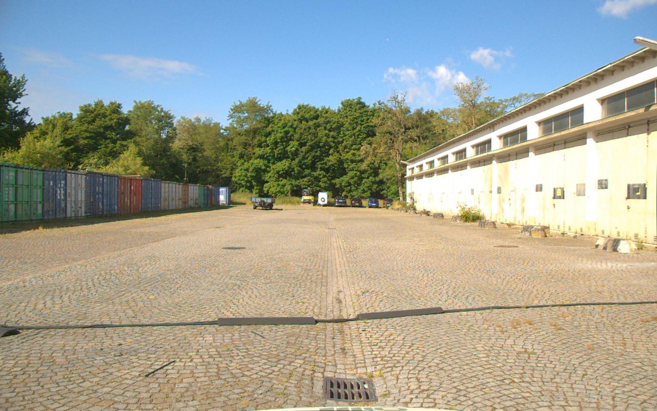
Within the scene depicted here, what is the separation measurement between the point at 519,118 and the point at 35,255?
74.9 ft

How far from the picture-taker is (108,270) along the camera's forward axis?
37.4 feet

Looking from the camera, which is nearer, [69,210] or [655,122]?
[655,122]

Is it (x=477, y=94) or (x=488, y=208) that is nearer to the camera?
(x=488, y=208)

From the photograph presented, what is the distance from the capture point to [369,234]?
76.0 feet

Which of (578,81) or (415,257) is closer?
(415,257)

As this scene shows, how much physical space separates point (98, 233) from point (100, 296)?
14.9 metres

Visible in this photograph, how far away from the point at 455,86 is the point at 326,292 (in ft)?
226

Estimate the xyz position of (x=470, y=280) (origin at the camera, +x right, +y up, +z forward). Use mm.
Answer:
(2488, -1351, 10052)

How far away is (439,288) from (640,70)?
1236 centimetres

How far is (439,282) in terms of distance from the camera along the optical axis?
989 cm

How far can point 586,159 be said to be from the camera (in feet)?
69.7

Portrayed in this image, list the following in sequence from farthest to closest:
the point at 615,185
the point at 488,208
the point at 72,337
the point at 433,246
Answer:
the point at 488,208 > the point at 615,185 > the point at 433,246 > the point at 72,337

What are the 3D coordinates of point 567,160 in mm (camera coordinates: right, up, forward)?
(9687, 1632, 22897)

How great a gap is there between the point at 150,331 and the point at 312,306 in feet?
7.88

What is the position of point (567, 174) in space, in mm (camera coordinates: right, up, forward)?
(9671, 1077, 22878)

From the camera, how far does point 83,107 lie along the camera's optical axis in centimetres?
7795

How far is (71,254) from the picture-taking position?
1456 centimetres

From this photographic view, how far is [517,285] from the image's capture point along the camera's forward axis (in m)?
9.40

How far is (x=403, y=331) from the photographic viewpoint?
6477 millimetres

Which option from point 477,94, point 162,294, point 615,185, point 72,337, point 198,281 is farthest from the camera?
point 477,94

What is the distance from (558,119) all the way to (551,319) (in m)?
19.1

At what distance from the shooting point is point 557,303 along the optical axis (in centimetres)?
788
